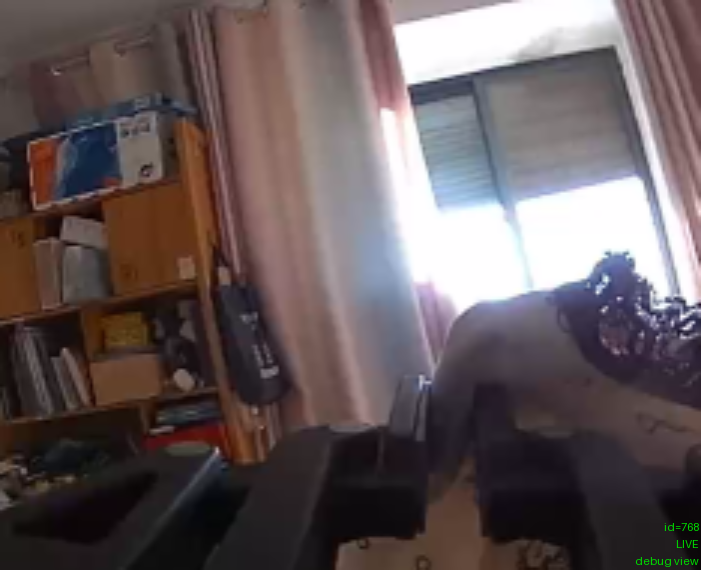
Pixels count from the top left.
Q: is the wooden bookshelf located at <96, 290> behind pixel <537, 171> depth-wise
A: No
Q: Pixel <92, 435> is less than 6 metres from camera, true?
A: Yes
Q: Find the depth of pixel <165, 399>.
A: 2.43 metres
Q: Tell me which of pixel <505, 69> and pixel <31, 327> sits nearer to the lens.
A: Pixel <31, 327>
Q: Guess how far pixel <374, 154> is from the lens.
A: 2.68 metres
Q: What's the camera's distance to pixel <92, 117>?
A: 2.50 metres
